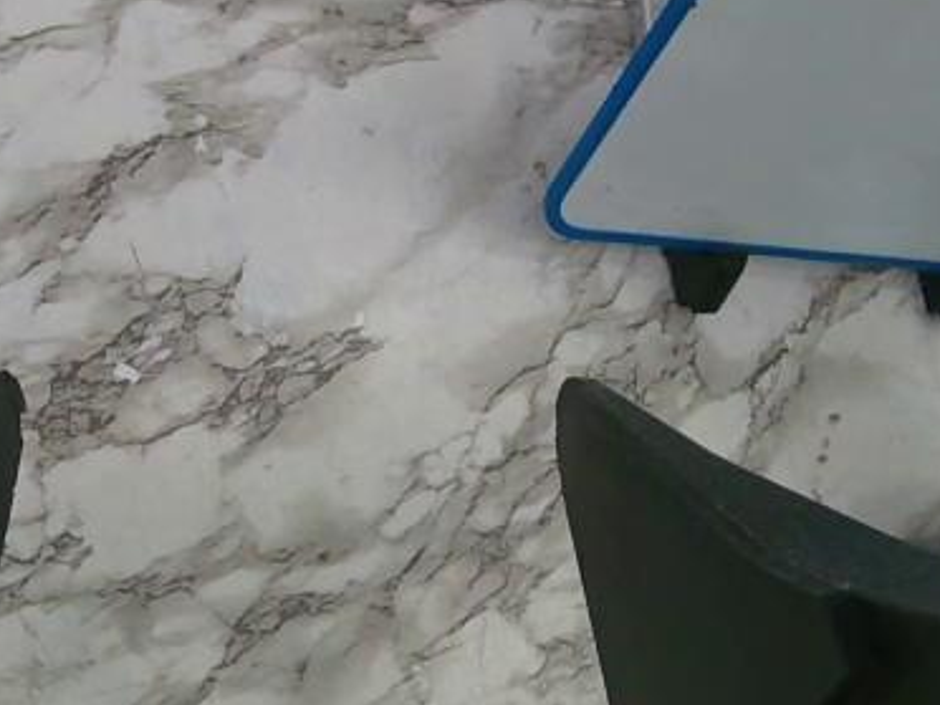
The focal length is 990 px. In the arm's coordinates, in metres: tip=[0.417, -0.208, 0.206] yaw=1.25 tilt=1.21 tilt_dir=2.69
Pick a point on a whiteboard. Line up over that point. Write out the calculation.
Whiteboard: pixel (883, 74)
Spot straight below the gripper: (122, 505)
Error right in the picture ≈ 0.228 m
Error up in the picture ≈ 0.138 m
Picture right, in the arm's axes = (cos(yaw), sin(yaw)) = (cos(1.25), sin(1.25)) = (0.315, 0.949)
Picture up, in the arm's axes = (-sin(yaw), cos(yaw)) = (-0.949, 0.315)
Move = error right × picture right + error up × picture up = 0.228 × (0.315, 0.949) + 0.138 × (-0.949, 0.315) = (-0.059, 0.260) m
Target = tip + move = (0.417, -0.208) + (-0.059, 0.260) = (0.358, 0.052) m
Length of the move = √((-0.059)² + 0.260²) = 0.267 m
Already lined up (within 0.02 m)? 0.267 ≥ 0.02, so no
